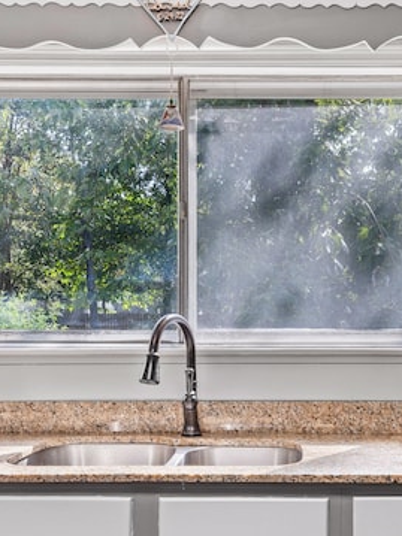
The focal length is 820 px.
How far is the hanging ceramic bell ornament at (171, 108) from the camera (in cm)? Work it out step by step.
Endpoints: (171, 33), (171, 132)
Actual size ≈ 24.4 cm
Apparent size = 132 − 33 = 99 px
Depth = focal length × actual size ÷ apparent size = 820 × 24.4 ÷ 99 = 202.1 cm
